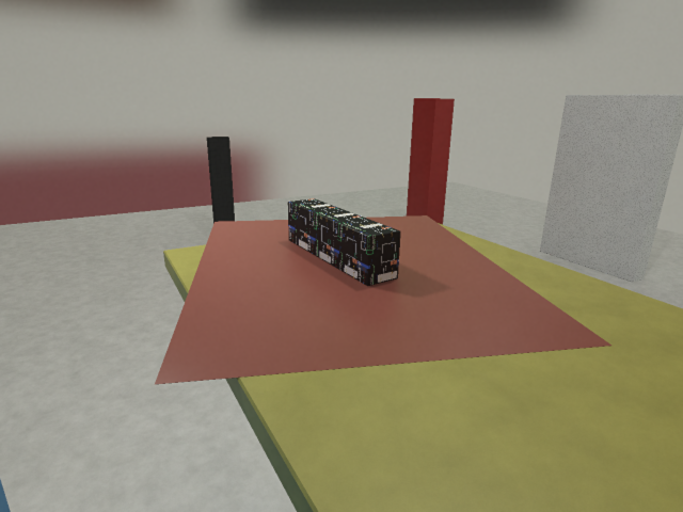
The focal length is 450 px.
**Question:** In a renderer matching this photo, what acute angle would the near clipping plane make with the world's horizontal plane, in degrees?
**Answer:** 71 degrees.

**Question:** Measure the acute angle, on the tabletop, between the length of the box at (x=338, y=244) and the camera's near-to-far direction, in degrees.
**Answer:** 33 degrees.

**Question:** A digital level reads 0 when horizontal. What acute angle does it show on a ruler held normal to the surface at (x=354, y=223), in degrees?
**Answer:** 89 degrees.

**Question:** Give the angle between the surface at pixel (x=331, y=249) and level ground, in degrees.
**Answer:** 90 degrees.

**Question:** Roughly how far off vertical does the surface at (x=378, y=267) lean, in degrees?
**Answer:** 0 degrees.

